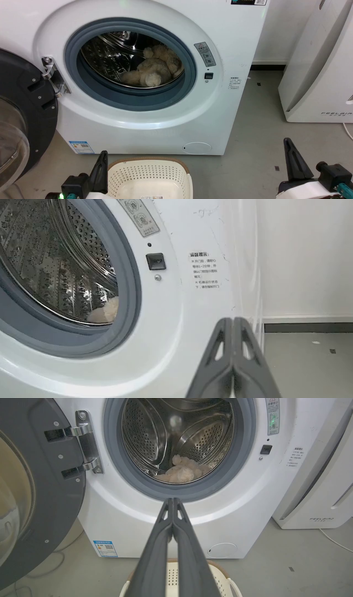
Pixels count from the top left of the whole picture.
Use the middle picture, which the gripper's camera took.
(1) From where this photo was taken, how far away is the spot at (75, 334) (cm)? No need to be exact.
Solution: Its depth is about 55 centimetres.
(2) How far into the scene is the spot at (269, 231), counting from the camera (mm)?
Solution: The spot at (269, 231) sits about 750 millimetres away.
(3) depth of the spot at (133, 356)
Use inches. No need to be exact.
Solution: The depth is 18 inches.
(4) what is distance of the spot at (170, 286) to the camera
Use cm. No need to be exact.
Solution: Roughly 36 centimetres from the viewpoint.
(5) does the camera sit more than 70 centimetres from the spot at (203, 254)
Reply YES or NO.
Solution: NO
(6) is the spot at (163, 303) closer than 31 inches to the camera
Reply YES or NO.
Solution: YES
